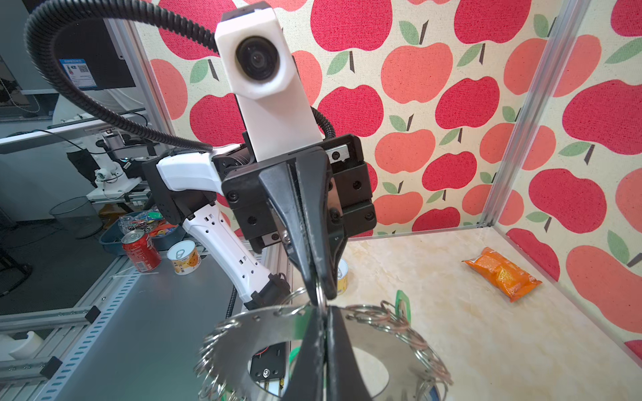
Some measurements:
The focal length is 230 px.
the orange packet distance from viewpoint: 58 cm
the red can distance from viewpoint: 65 cm
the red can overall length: 12 cm
